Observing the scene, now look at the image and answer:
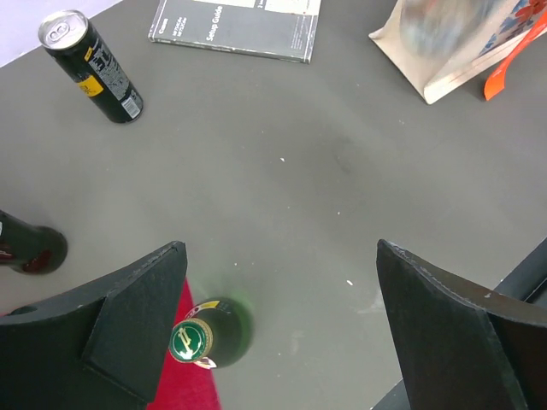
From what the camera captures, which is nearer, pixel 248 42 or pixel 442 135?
pixel 442 135

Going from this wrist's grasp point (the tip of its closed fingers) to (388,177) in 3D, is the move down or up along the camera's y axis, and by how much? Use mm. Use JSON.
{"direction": "up", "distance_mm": 58}

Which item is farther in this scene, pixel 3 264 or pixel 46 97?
pixel 46 97

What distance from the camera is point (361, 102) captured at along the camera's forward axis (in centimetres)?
49.1

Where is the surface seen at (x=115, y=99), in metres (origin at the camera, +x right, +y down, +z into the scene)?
(-0.210, -0.138, 0.429)

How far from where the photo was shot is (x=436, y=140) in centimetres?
47.2

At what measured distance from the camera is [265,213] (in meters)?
0.44

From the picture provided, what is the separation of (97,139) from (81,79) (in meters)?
0.10

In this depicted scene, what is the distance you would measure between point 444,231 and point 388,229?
73mm

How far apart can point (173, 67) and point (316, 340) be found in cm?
44.2

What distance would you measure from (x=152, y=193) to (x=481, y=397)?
436 mm

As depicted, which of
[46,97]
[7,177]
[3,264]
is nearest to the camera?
[3,264]

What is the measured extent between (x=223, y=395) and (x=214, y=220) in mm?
205

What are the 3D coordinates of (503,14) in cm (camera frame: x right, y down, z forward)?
(26.2, -22.2, 38.3)

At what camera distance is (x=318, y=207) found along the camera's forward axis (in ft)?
1.45

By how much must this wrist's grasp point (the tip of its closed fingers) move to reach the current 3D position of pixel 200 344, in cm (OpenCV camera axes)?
(-5.2, 7.2, 6.9)

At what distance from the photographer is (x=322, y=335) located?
1.290 feet

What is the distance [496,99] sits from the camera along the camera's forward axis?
1.616 ft

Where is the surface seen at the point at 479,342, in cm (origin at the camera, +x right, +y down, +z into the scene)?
(4.3, 2.9, 7.0)

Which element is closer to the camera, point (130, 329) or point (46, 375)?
point (46, 375)

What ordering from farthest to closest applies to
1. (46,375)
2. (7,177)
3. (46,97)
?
(46,97), (7,177), (46,375)

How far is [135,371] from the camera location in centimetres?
9.9

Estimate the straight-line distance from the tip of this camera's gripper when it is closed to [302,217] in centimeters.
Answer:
29.0

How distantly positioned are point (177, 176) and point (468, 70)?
0.44 metres

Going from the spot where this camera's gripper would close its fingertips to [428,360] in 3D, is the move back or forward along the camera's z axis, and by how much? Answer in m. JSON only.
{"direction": "back", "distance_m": 0.054}

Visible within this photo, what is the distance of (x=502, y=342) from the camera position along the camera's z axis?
6.3cm

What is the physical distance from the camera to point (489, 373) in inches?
2.64
